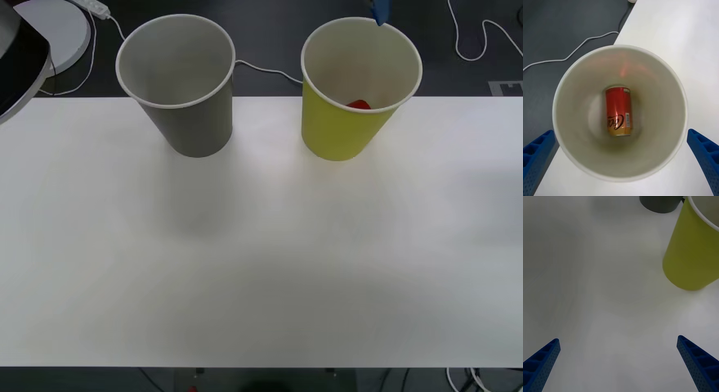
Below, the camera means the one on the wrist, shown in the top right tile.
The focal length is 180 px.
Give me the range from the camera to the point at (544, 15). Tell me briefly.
It's roughly 138.5cm from the lens.
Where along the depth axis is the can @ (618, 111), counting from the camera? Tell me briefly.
Its depth is about 43.0cm.
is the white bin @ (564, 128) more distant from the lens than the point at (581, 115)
No
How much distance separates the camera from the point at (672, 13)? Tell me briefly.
It's about 59.2cm away.
